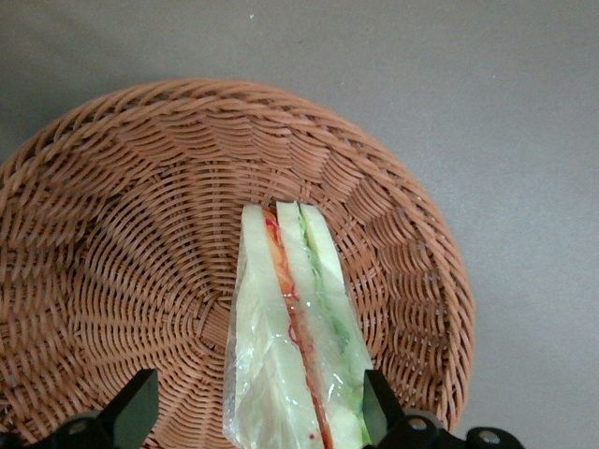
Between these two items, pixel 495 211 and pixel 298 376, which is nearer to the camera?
pixel 298 376

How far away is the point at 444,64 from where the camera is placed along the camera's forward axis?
0.23 metres

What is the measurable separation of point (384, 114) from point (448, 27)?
6.5cm

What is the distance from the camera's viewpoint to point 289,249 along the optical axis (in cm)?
19.1

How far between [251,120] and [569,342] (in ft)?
0.88

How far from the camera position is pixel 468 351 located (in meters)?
0.20

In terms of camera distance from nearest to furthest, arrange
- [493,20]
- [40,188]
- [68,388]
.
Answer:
[40,188] → [493,20] → [68,388]

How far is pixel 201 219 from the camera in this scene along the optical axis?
0.765 feet

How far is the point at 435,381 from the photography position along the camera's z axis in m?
0.21

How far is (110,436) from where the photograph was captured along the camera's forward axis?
11.6 centimetres

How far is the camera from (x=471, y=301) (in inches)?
7.74

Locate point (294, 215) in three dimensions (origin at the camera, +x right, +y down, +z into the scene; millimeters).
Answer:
(-4, -8, 207)

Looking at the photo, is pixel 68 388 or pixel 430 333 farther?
pixel 68 388

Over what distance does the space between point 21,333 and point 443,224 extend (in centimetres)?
26.0

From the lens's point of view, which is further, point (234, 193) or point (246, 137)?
point (234, 193)

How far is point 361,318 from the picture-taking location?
241mm

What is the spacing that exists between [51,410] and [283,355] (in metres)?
0.19

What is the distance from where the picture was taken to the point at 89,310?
0.24 metres

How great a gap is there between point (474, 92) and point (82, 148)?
0.762 ft

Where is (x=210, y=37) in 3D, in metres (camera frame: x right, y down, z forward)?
(-0.057, -0.119, 0.225)

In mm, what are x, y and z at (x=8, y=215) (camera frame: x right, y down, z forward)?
(-158, -7, 195)

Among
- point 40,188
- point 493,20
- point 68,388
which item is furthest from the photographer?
point 68,388

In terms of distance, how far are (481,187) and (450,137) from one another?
4.0cm
